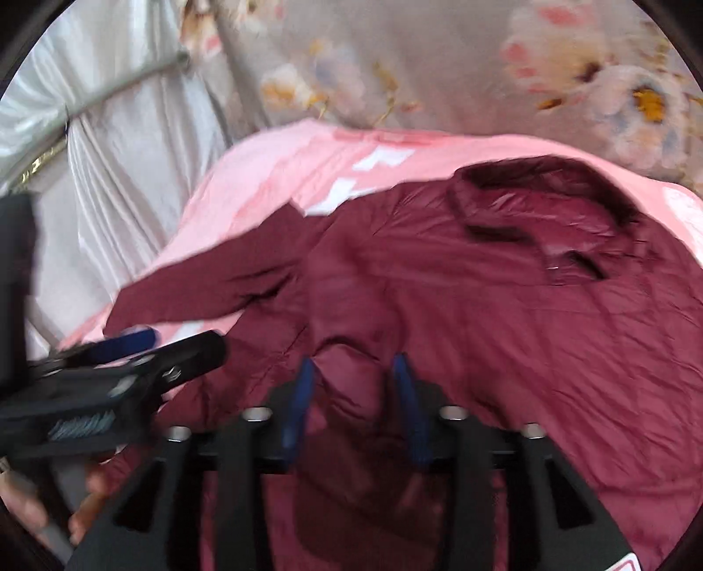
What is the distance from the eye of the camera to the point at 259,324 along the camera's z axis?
248 millimetres

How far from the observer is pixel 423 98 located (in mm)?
384

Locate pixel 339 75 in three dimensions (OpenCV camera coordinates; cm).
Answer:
(-2.7, -43.2, 41.0)

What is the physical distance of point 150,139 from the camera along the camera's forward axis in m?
0.410

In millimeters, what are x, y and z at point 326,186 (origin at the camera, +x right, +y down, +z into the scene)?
(-46, -184, 435)

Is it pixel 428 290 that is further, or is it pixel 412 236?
pixel 412 236

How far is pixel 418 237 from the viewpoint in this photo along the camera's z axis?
0.267 metres

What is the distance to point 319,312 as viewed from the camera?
235 millimetres

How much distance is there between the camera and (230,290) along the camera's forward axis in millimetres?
303

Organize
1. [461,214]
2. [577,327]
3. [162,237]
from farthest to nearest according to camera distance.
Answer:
[162,237]
[461,214]
[577,327]

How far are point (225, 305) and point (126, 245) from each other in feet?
1.336

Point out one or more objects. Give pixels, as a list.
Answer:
- metal rod (114, 88)

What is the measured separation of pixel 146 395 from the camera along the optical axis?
0.251ft

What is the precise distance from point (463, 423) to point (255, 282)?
266 mm

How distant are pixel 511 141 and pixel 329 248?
353mm

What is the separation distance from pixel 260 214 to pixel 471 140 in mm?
389

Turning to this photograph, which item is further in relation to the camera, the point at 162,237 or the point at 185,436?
the point at 162,237

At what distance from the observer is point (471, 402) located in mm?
145
